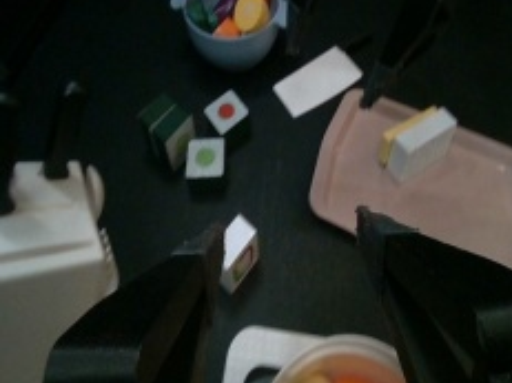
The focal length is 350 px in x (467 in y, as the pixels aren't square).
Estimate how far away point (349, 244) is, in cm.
32.1
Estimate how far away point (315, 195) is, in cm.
33.4
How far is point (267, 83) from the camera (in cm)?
42.0
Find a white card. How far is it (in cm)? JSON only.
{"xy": [318, 83], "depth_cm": 42.0}
